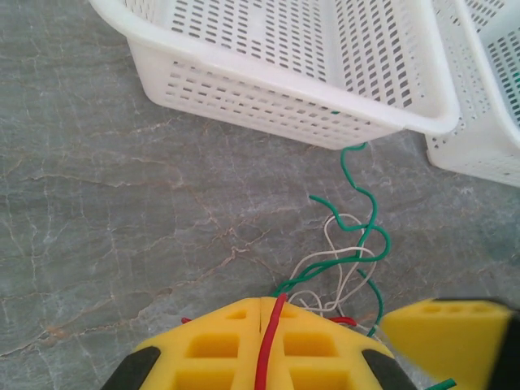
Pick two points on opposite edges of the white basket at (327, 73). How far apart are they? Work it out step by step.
True span ≈ 24.0 cm
Edges: (139, 74), (448, 74)
Span in pixels = 448 - 139 = 309 px
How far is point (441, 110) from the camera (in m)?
0.24
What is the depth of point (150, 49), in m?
0.17
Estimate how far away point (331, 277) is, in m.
0.27
